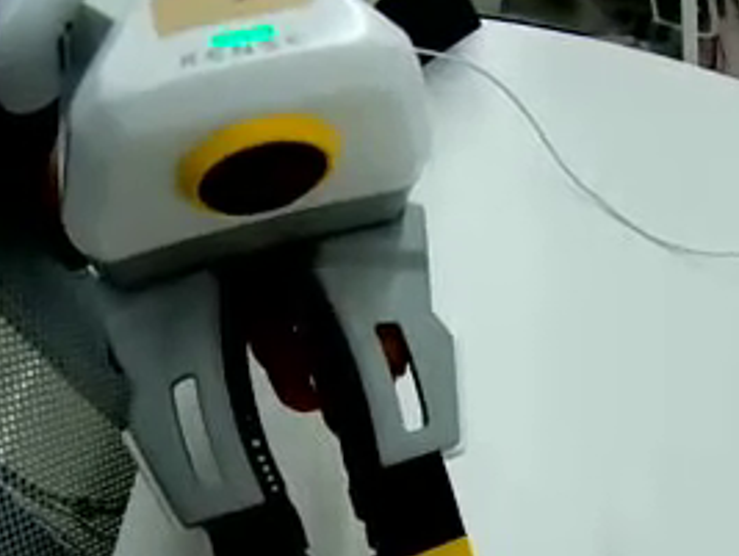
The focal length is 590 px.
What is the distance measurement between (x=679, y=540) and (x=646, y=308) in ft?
0.476

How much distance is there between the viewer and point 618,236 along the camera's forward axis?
1.199ft

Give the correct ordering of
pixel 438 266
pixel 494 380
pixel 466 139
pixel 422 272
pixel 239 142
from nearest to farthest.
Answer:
pixel 239 142, pixel 422 272, pixel 494 380, pixel 438 266, pixel 466 139

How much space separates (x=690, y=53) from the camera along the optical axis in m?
1.811

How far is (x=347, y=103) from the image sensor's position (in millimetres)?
97

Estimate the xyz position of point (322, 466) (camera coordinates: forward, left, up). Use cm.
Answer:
(24.7, 2.1, -8.3)

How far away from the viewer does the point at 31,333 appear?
0.236 meters

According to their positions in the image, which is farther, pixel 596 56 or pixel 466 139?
pixel 596 56

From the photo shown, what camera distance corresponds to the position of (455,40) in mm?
581

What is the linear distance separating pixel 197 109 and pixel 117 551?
207mm

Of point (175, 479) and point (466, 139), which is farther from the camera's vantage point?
point (466, 139)

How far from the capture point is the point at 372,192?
0.123m

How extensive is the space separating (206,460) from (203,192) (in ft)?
0.216

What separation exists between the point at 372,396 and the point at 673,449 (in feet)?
0.661

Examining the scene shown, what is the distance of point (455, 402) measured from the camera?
0.136 m

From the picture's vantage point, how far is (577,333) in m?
0.305

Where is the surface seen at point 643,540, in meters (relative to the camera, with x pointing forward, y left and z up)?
(0.221, -0.124, -0.114)

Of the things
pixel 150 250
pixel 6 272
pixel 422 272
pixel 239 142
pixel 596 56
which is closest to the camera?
pixel 239 142

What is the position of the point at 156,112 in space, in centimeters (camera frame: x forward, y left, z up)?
(8.7, 3.4, 2.8)

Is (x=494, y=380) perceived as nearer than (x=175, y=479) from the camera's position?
No

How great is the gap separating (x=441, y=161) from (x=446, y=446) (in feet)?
1.015

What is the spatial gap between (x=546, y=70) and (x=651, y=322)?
33.3cm

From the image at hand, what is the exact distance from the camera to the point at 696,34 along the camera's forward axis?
5.747 feet
